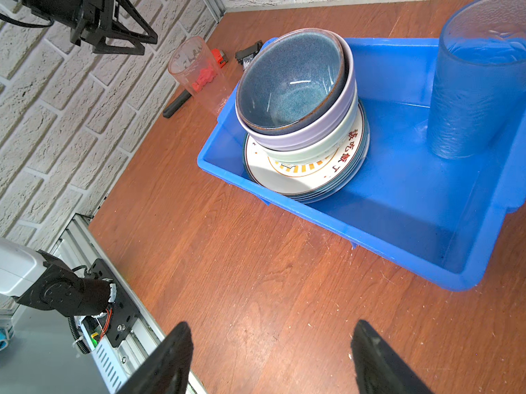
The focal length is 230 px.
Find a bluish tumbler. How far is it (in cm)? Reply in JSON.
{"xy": [483, 89], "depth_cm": 20.0}
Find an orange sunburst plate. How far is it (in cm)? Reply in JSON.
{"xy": [311, 172], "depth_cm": 35.2}
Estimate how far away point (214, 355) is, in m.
0.35
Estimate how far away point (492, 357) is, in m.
0.23
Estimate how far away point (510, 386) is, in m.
0.22
